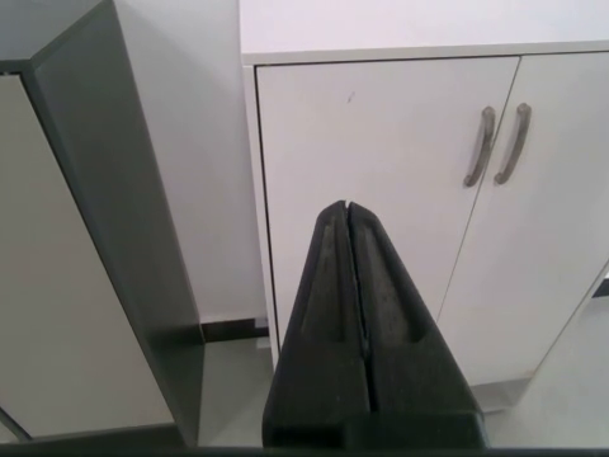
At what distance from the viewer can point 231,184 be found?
73.6cm

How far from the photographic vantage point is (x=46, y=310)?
508mm

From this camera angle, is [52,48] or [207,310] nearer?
[52,48]

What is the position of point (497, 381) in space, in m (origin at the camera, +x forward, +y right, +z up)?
(0.794, 0.374, -0.295)

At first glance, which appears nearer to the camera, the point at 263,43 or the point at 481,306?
the point at 263,43

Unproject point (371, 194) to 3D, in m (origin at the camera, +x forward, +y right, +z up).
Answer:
(0.444, 0.071, 0.036)

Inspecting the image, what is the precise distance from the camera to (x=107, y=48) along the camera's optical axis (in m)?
0.50

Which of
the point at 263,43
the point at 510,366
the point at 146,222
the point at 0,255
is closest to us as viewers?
the point at 263,43

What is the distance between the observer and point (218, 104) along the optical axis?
0.64 metres

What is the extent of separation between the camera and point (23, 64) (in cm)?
32.9

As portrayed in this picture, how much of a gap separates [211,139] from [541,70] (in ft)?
1.56

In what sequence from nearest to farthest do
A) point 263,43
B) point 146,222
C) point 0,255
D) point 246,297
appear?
point 263,43
point 0,255
point 146,222
point 246,297

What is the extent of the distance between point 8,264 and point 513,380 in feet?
2.75

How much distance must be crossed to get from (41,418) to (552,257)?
814mm

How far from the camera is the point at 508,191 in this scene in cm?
46.7

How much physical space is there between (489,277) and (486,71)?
299 millimetres

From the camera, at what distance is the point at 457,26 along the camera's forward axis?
40.1 centimetres

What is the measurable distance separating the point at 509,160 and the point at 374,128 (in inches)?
5.99

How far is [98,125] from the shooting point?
455 millimetres

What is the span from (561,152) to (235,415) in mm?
784

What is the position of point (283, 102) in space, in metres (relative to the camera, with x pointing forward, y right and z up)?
(0.362, -0.018, 0.109)

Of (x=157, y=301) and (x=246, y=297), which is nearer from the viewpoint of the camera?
(x=157, y=301)

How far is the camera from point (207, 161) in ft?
2.31
